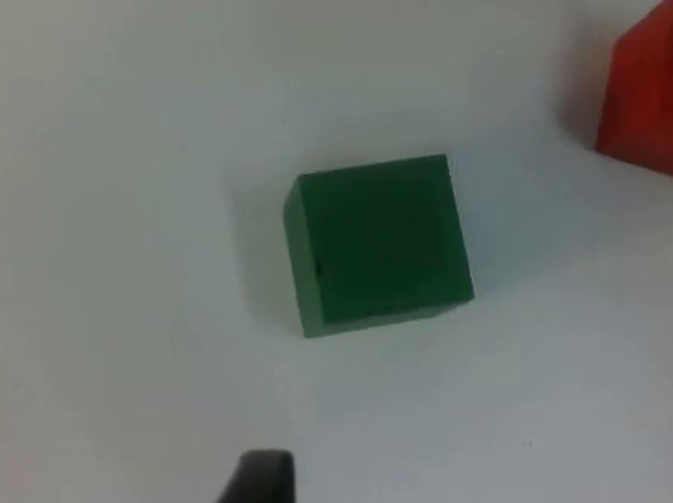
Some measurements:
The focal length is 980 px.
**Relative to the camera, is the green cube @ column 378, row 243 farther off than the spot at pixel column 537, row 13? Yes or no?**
no

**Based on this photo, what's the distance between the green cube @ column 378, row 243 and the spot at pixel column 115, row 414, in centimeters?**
10.8 cm

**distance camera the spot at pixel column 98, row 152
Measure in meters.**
0.350 m

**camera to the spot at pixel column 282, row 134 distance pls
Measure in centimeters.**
36.2 cm

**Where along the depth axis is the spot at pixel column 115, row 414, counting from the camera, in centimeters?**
33.3 cm

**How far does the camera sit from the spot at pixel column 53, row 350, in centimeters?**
33.4 cm

